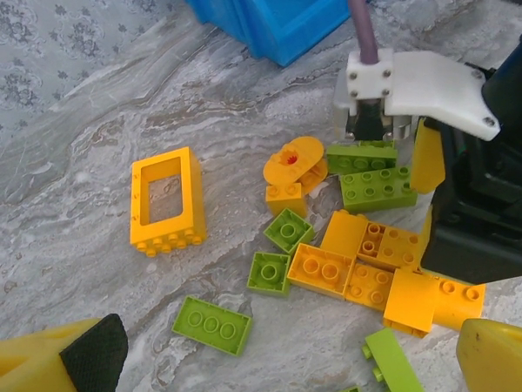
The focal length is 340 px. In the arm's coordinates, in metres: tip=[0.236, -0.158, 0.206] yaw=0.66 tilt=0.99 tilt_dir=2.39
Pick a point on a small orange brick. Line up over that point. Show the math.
Small orange brick: pixel (286, 200)
Spot straight below the gripper: (346, 381)
Error right in the picture ≈ -0.037 m
Error up in the picture ≈ 0.139 m
Picture right, in the arm's axes = (cos(yaw), sin(yaw)) = (cos(0.66), sin(0.66)) = (0.790, 0.613)
Picture up, in the arm's axes = (-sin(yaw), cos(yaw)) = (-0.613, 0.790)
Move = error right · picture right + error up · picture up = -0.037 · (0.790, 0.613) + 0.139 · (-0.613, 0.790) = (-0.114, 0.087) m
Target = tip + move = (0.236, -0.158) + (-0.114, 0.087) = (0.122, -0.071) m
Distance to move = √((-0.114)² + 0.087²) = 0.143 m
Lined up already (within 0.02 m)? 0.143 ≥ 0.02, so no
